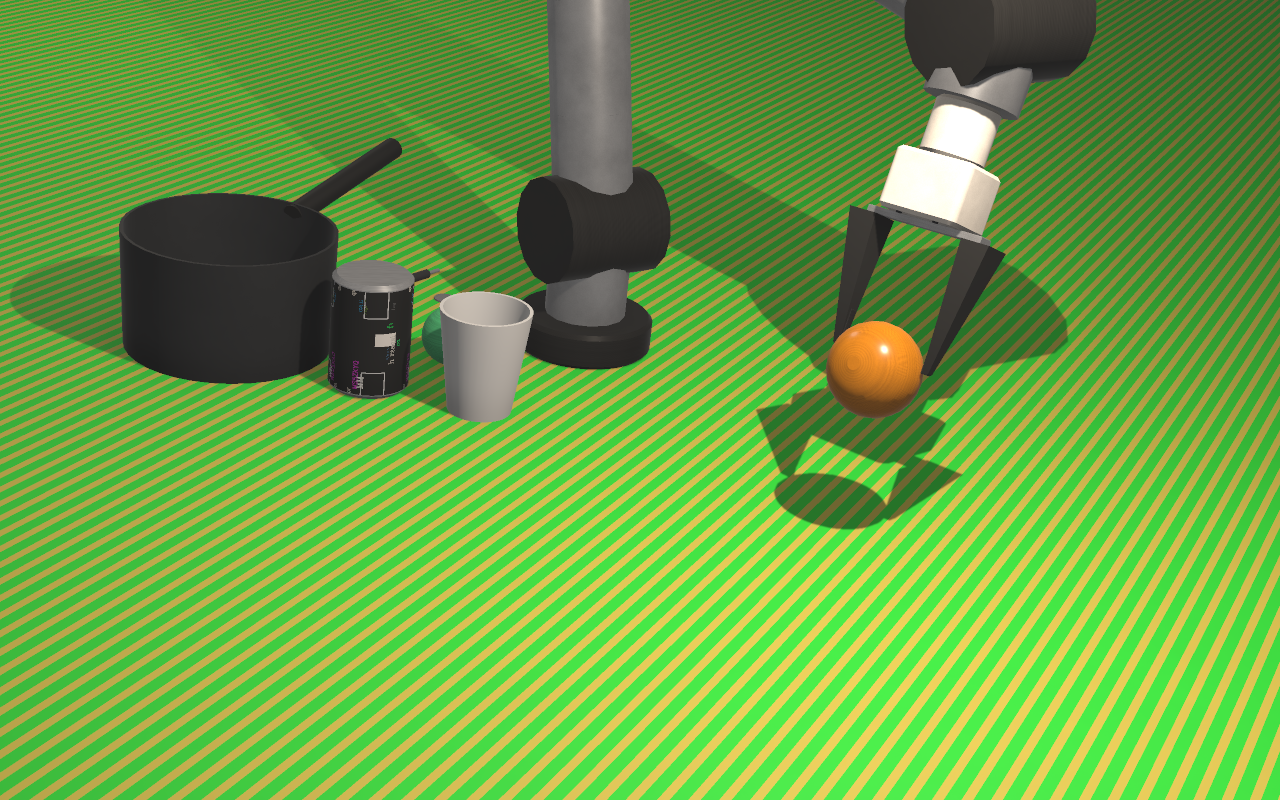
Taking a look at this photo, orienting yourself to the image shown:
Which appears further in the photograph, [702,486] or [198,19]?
[198,19]

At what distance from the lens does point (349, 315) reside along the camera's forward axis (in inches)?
69.32

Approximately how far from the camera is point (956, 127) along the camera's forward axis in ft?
5.099

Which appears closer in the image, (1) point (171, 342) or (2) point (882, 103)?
(1) point (171, 342)

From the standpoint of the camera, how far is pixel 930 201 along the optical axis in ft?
5.098

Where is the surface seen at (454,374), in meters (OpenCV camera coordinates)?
(-0.165, -0.023, 1.758)

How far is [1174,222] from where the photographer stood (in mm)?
2547

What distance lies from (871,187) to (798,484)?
2.983 feet

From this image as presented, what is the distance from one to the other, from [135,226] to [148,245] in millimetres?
33

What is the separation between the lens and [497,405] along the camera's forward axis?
177.0cm

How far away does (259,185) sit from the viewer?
2.305 metres

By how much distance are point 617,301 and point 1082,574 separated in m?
0.543

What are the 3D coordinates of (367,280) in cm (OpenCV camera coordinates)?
(-24.3, -10.7, 176.1)

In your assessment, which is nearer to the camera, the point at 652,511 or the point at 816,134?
the point at 652,511

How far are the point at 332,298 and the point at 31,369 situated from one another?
27.9 centimetres

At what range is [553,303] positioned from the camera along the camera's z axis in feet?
6.314

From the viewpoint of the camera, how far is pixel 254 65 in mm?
2774

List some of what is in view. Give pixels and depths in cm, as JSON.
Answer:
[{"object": "pot", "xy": [234, 301], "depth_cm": 175.9}, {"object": "can", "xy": [370, 329], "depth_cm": 176.2}]
